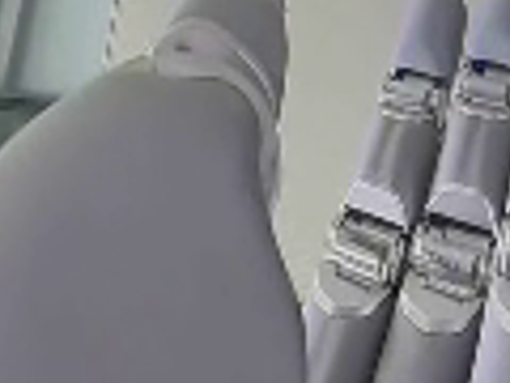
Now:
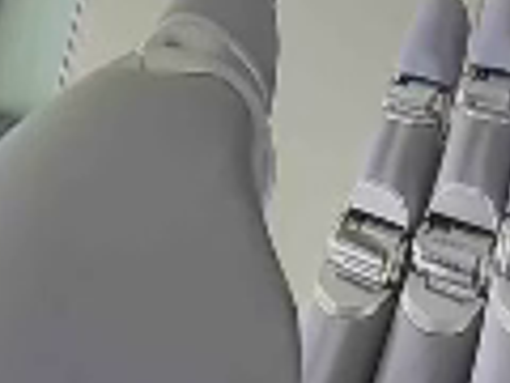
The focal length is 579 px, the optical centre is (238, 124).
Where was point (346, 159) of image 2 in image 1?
hidden
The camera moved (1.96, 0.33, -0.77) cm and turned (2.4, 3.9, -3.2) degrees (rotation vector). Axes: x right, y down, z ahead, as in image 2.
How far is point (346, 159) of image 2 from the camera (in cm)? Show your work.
Same point in image 1: hidden, so can't triangulate
Estimated depth ≈ 97.0 cm
